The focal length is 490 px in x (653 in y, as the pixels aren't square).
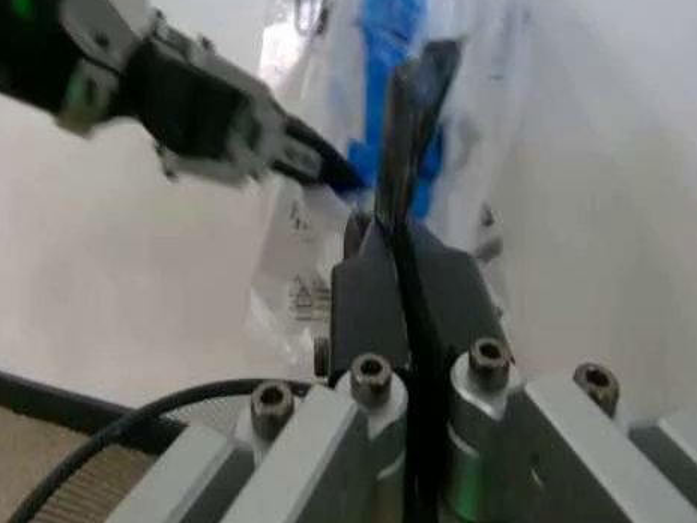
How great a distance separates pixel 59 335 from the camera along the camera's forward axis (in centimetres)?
71.0

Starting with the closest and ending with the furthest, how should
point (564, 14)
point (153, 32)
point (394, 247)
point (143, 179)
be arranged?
point (394, 247)
point (153, 32)
point (564, 14)
point (143, 179)

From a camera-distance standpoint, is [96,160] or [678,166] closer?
[678,166]

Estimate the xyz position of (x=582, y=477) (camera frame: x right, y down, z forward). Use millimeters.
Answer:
(31, 21, 66)

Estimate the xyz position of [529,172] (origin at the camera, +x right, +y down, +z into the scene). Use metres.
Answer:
(0.172, -0.064, 0.464)

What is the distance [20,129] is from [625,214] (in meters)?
0.732

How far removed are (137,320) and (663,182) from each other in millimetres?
618

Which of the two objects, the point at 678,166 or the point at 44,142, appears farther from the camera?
the point at 44,142

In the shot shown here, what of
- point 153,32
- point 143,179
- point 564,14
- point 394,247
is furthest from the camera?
point 143,179

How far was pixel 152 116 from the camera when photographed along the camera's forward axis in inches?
7.11

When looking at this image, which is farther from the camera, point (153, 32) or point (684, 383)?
point (684, 383)

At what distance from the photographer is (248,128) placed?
0.191 m

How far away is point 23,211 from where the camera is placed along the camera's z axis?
26.57 inches

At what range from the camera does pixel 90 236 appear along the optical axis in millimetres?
646

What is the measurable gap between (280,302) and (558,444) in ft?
1.472

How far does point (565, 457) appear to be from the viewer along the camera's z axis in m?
0.069

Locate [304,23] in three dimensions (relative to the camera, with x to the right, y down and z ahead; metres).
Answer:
(-0.044, -0.174, 0.467)

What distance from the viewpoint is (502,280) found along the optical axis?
485mm

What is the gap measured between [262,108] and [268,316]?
0.332 m

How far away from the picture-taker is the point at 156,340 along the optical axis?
25.70 inches

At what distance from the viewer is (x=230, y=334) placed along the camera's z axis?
0.612 m

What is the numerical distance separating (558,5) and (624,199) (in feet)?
0.476

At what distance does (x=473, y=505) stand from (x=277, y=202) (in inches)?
16.60
